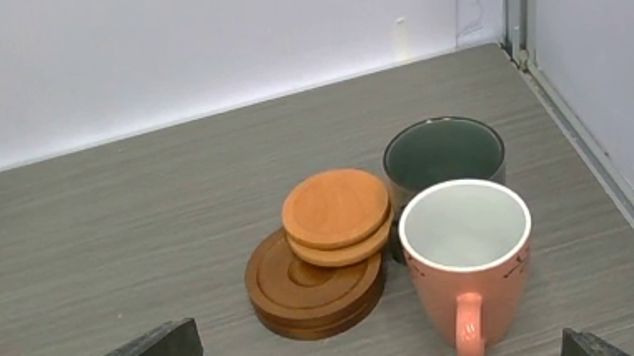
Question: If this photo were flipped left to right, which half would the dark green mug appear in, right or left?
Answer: Left

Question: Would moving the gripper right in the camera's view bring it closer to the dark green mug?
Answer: Yes

